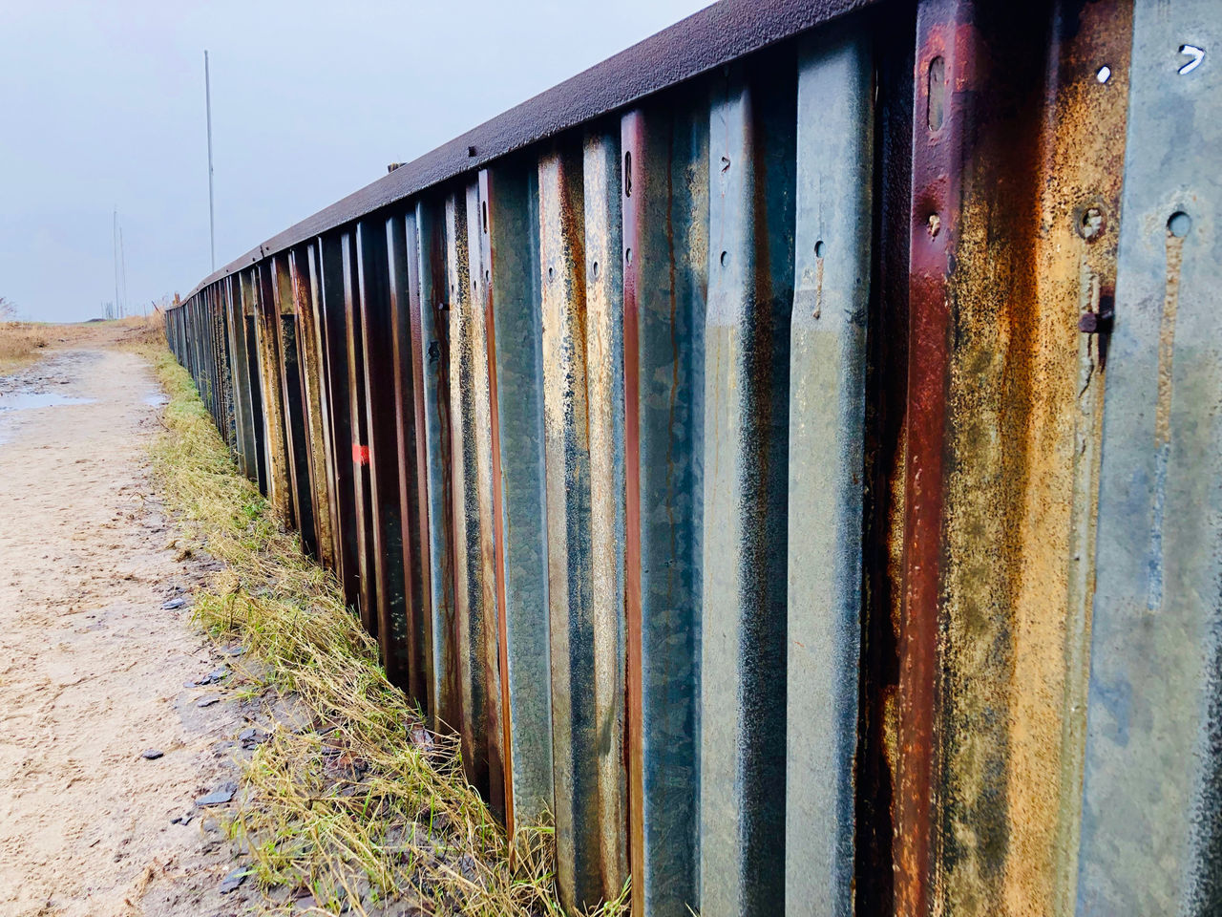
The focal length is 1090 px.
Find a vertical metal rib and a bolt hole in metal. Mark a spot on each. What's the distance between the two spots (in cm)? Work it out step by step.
Vertical metal rib: at (606, 498), depth ≈ 180.1 cm
Bolt hole in metal: at (937, 95), depth ≈ 117.0 cm
Difference across the image ≈ 58.0 cm
Depth difference = 180.1 - 117.0 = 63.1 cm
Total distance = sqrt(difference across the image^2 + depth difference^2) = sqrt(58.0^2 + 63.1^2) = 85.7 cm
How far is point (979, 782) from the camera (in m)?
1.212
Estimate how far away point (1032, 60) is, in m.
1.147
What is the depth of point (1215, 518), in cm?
102.8
